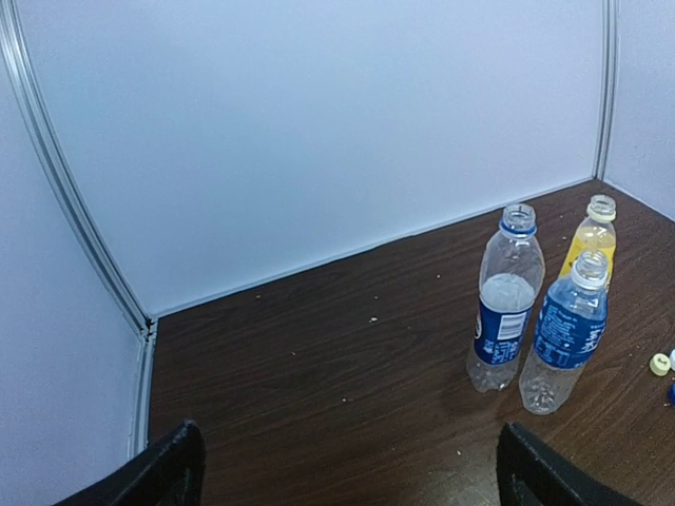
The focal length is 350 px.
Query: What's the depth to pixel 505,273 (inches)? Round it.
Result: 11
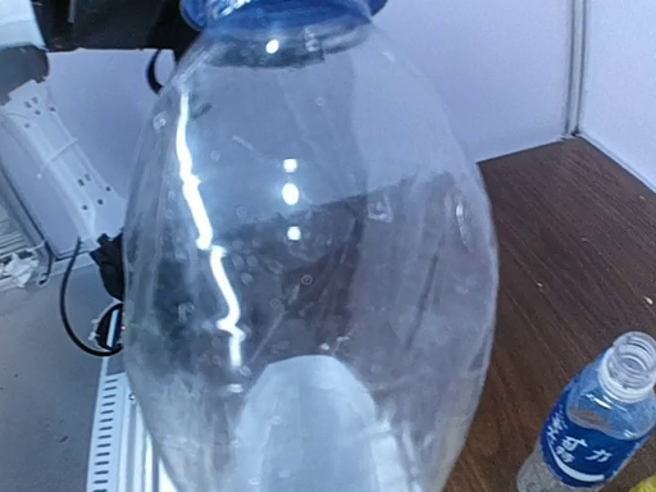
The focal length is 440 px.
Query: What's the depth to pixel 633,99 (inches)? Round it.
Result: 22
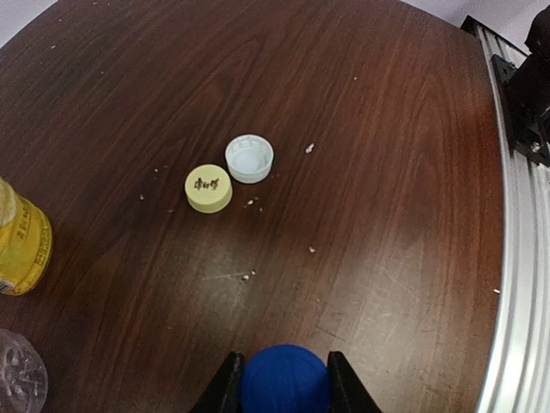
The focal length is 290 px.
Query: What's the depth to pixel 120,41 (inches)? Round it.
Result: 10
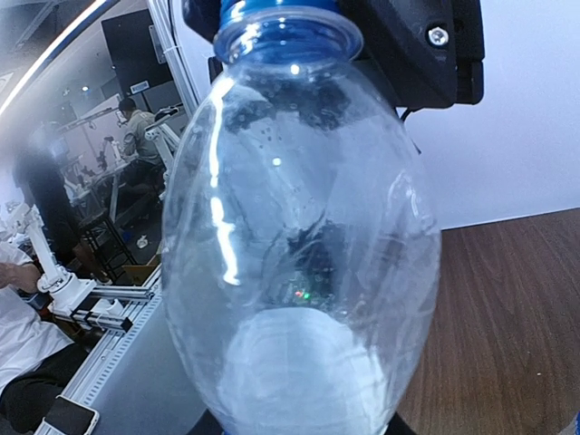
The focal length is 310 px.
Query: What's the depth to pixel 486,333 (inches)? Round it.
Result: 14
